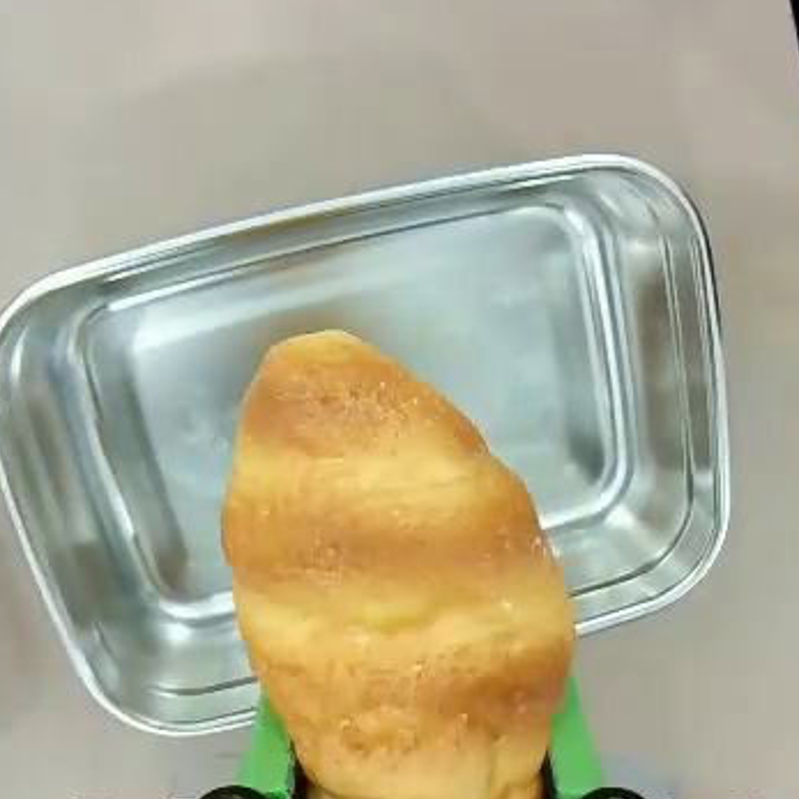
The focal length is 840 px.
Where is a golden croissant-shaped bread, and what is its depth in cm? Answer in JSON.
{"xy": [399, 583], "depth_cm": 11.0}
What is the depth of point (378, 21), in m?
0.22
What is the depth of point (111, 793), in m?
0.28
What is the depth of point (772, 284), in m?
0.27
